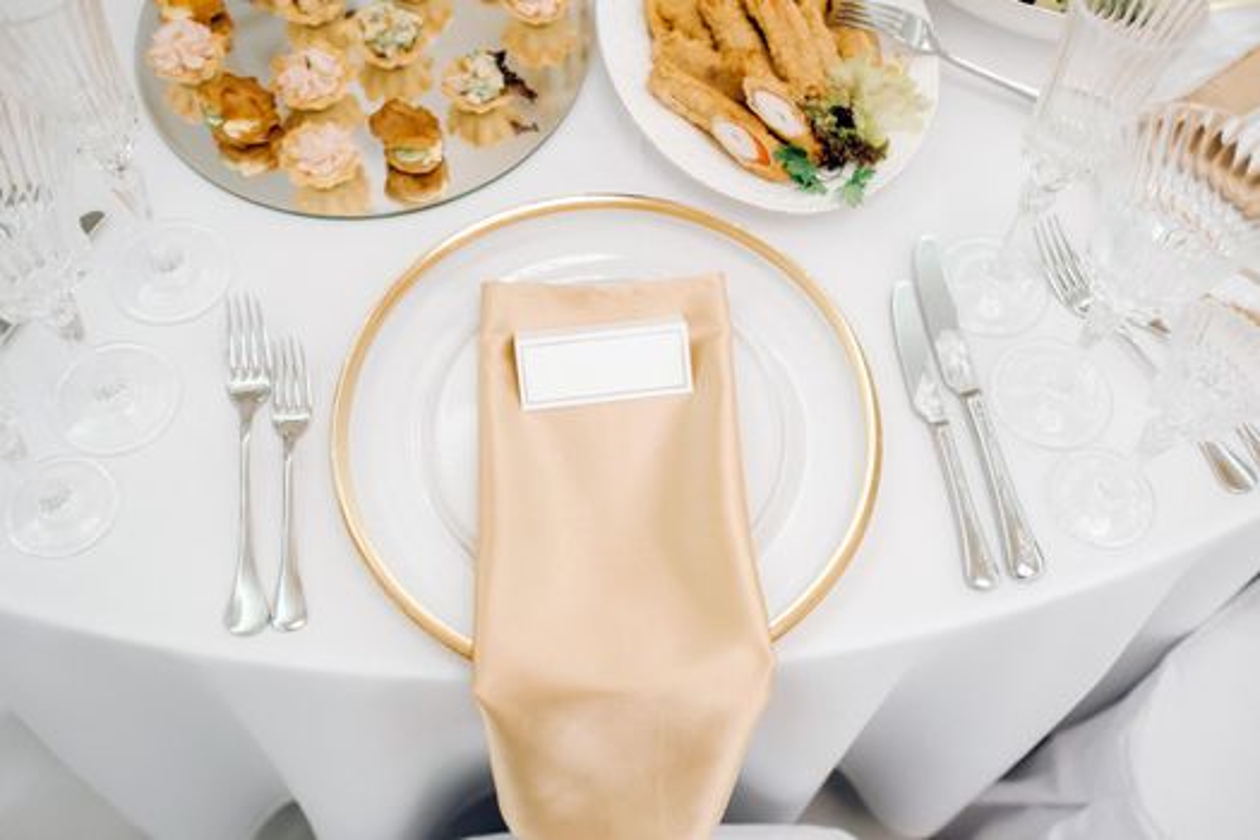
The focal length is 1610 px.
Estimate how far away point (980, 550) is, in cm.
94.6
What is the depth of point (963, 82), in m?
1.163
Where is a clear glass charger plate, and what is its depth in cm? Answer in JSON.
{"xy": [596, 246], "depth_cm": 104.4}
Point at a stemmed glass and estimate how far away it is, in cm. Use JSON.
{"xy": [1172, 217], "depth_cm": 93.9}
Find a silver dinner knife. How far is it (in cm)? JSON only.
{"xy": [975, 406], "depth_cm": 99.5}
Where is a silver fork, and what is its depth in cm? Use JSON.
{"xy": [246, 406], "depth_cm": 97.8}
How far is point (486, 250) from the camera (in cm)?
103.8
